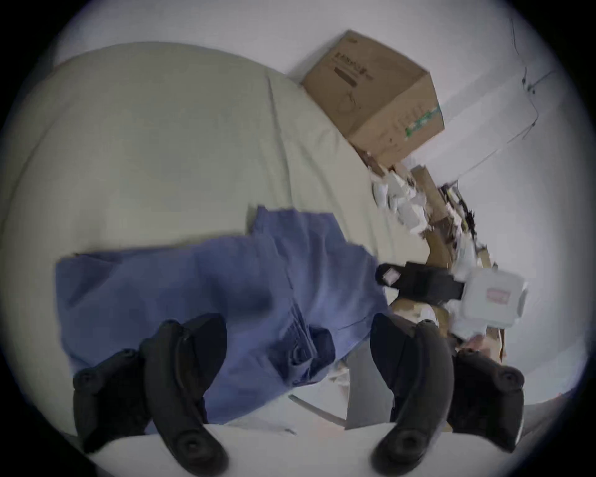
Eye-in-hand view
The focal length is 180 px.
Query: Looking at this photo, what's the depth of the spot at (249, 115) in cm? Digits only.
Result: 29.4
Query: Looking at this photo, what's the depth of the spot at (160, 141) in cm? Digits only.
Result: 16.3
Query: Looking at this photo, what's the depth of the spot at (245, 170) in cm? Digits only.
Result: 23.0
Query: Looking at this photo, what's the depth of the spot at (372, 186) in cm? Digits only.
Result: 54.2
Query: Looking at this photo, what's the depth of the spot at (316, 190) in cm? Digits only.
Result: 31.1
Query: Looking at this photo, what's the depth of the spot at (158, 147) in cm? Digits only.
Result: 15.8
